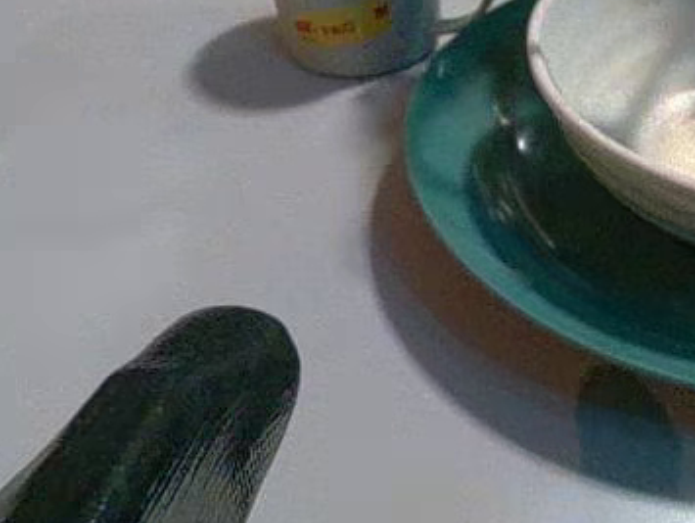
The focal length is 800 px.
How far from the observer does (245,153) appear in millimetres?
329

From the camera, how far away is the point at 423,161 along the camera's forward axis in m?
0.258

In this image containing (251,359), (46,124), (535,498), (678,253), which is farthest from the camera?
(46,124)

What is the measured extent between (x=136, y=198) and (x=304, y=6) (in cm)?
10.5

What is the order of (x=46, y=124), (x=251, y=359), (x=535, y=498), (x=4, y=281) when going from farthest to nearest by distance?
(x=46, y=124) > (x=4, y=281) > (x=535, y=498) > (x=251, y=359)

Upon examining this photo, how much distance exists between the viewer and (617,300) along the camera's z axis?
0.760ft

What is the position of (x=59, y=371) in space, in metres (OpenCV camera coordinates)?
(-0.089, 0.035, 0.264)

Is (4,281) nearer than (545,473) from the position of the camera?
No

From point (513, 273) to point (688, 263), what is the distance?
0.061m

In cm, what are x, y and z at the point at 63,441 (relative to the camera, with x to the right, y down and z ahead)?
(-2.3, 1.5, 7.0)

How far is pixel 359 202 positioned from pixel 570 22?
9.8 centimetres

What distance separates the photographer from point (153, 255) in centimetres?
29.4

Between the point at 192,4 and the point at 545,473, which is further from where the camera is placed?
the point at 192,4

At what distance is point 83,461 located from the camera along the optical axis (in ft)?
0.219

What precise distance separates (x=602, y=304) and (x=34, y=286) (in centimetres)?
19.3

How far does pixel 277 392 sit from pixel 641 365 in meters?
0.125

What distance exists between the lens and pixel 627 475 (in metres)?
0.205

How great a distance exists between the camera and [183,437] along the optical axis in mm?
71

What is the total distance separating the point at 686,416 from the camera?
0.213 metres

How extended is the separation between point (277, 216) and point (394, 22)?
4.12 inches

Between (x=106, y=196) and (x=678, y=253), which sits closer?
(x=678, y=253)

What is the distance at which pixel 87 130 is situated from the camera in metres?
0.356

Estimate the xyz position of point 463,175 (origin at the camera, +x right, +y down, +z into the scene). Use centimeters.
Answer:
(3.8, -2.8, 26.1)
